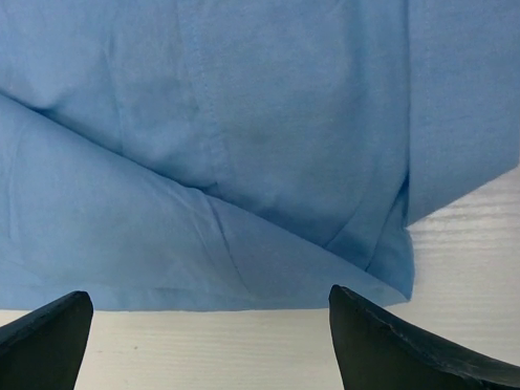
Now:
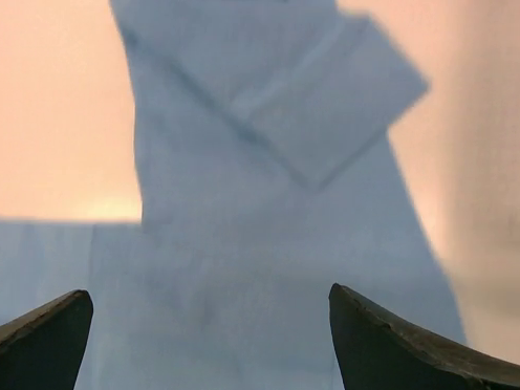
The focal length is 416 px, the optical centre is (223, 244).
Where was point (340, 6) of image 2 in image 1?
out of view
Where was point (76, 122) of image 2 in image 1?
out of view
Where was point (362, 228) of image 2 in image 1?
out of view
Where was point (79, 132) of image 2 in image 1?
out of view
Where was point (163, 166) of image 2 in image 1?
out of view
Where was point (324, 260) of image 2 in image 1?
out of view
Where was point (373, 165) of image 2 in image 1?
out of view
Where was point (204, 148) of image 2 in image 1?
out of view
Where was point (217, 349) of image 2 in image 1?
out of view
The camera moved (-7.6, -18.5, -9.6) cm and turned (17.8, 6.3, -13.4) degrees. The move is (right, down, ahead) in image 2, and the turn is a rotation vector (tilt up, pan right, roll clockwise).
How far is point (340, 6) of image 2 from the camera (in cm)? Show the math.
Same point in image 1: out of view, so can't triangulate
Estimated depth ≈ 29.9 cm
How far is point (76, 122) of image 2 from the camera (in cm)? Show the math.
Same point in image 1: out of view, so can't triangulate
Estimated depth ≈ 34.8 cm
